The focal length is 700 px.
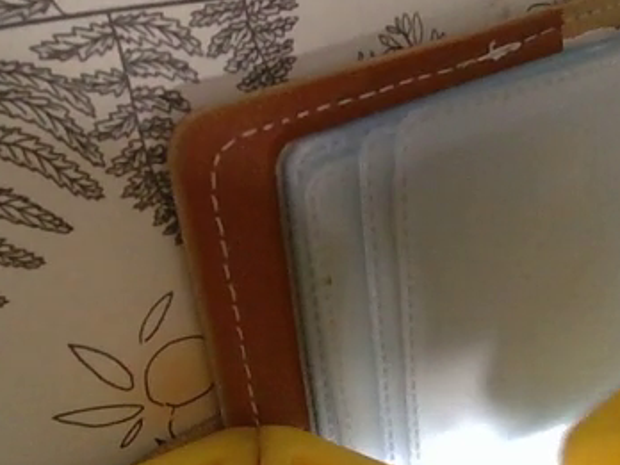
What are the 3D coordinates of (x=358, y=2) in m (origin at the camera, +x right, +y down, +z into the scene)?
(0.006, -0.027, 0.083)

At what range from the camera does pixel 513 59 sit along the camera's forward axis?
9.4 cm

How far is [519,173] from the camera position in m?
0.095

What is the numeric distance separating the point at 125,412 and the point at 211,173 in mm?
32

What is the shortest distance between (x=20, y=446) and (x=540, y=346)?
76 millimetres

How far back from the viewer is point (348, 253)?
86 mm

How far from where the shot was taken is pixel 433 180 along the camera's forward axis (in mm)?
88

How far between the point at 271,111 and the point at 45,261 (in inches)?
1.17

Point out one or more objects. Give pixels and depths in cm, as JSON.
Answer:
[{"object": "card holder", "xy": [255, 239], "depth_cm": 8.1}]

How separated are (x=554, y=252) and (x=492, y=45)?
0.105ft

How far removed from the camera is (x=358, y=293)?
0.292 ft

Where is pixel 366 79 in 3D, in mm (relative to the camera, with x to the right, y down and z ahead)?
(7, -18, 83)

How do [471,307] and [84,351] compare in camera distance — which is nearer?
[84,351]

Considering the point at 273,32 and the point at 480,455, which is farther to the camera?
the point at 480,455

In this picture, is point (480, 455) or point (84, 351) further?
point (480, 455)

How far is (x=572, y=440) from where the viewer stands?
0.329 feet

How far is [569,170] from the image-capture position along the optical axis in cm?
9.9

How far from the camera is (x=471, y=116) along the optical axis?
8.8 cm
